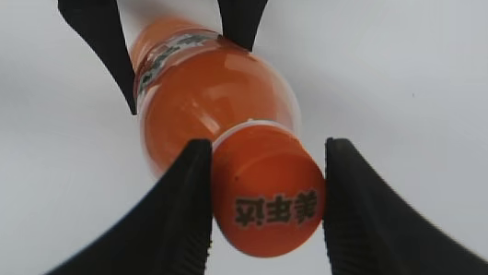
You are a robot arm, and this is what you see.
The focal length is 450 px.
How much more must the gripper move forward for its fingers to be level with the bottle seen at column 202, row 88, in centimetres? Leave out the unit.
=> 4.1
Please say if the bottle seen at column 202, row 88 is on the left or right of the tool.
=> left
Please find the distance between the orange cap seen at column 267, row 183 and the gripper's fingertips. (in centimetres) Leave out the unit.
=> 1.1
